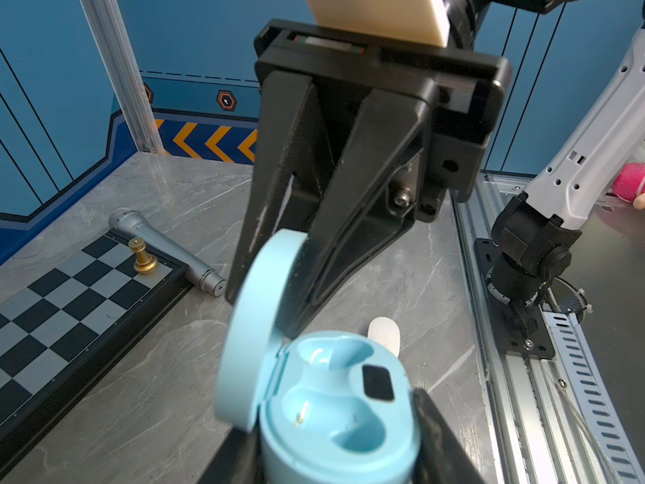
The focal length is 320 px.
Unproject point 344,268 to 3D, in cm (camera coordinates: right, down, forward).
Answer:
(0.9, 0.9, 12.9)

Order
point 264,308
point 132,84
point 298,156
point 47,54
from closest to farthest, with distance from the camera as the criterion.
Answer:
point 264,308, point 298,156, point 47,54, point 132,84

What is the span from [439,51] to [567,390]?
1.437 ft

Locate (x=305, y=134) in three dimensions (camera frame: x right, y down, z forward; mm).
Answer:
(-6, -38, 119)

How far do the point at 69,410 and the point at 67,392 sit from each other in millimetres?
20

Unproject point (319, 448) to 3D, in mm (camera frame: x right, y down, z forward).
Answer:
(0, 41, 72)

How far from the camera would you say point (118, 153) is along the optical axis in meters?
0.748

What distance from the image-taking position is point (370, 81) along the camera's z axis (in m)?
0.106

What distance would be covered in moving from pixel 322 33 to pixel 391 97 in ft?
0.145

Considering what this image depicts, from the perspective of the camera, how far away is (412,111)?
0.099 m

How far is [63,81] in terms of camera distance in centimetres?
60.1

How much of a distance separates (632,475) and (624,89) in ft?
1.182

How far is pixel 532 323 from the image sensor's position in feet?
1.414

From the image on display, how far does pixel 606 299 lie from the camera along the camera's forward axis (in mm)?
469

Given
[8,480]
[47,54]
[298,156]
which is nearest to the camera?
[298,156]

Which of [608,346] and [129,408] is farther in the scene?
[608,346]

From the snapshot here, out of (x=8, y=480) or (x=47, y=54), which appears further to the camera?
(x=47, y=54)

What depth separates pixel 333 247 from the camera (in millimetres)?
106

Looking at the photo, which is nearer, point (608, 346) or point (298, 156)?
point (298, 156)

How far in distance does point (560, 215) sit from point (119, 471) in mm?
519

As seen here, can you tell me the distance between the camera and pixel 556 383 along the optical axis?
0.388 meters

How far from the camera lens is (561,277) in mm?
496

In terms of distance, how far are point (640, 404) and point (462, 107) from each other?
0.471 meters
